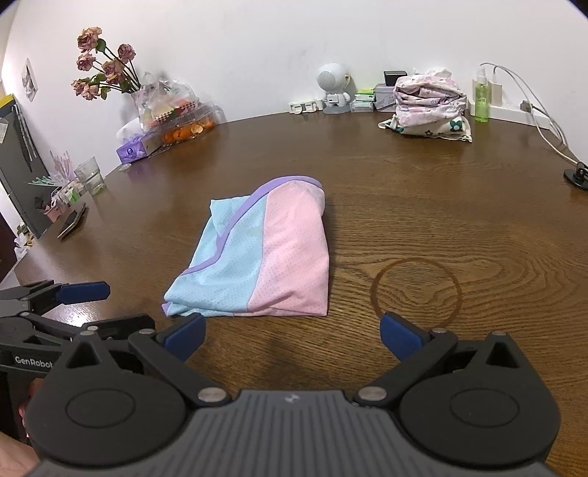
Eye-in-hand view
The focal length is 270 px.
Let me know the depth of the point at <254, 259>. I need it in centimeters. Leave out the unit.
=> 24.3
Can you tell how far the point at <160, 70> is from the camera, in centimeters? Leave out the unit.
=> 79.3
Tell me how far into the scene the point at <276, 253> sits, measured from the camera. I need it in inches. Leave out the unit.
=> 9.4
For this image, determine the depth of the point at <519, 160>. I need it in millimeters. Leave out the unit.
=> 321
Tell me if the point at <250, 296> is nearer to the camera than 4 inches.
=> no
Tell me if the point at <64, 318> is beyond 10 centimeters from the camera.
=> yes
